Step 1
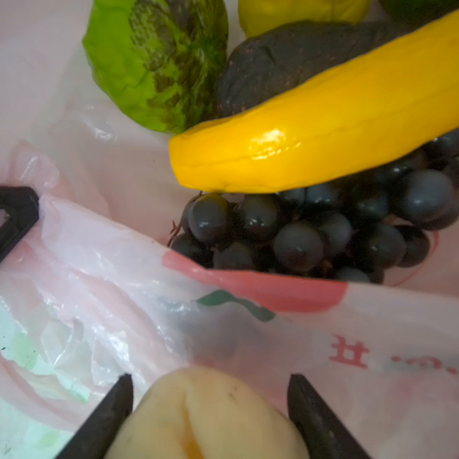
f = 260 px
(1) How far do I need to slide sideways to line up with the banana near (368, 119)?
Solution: right by 0.051 m
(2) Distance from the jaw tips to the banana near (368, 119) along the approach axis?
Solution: around 0.026 m
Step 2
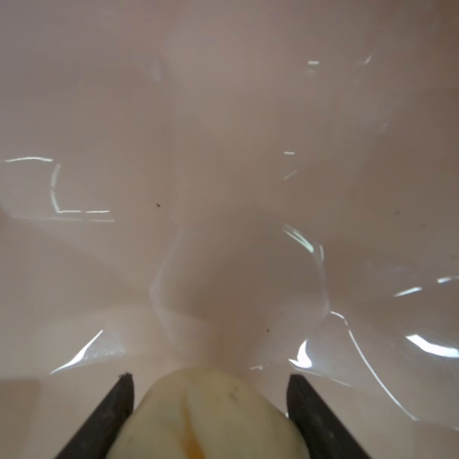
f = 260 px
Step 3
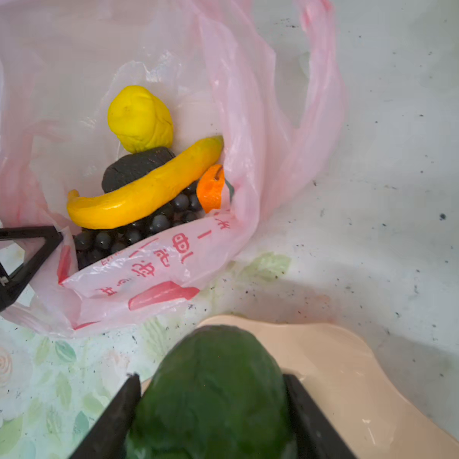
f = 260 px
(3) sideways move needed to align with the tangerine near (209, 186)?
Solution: right by 0.001 m
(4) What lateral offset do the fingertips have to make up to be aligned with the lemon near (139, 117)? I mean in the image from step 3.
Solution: left by 0.071 m
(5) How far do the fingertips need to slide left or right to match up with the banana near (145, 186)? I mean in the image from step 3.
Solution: left by 0.061 m
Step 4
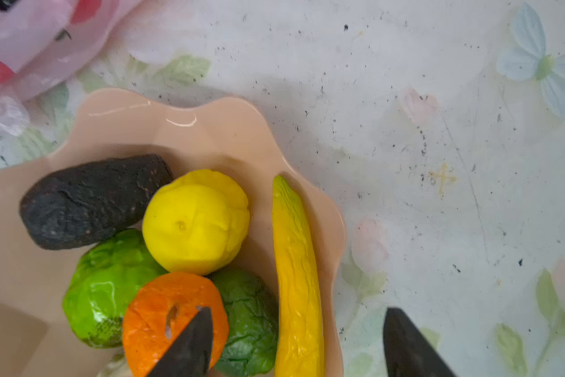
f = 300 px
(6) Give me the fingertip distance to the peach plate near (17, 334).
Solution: around 0.224 m
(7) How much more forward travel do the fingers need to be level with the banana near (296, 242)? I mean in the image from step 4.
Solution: around 0.083 m
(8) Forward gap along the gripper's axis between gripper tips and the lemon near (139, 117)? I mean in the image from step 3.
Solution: around 0.231 m
